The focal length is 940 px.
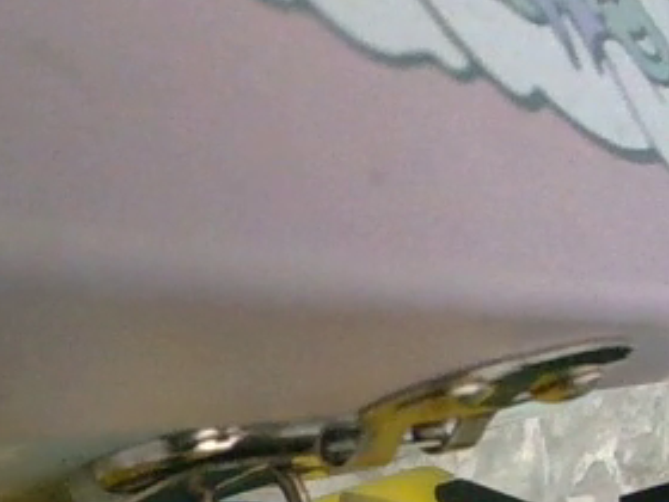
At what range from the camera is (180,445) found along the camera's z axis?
0.067 meters

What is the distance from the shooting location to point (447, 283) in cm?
5.5

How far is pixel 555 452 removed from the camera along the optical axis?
374mm

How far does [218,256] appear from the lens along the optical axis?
43mm

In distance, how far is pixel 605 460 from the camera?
1.367 ft
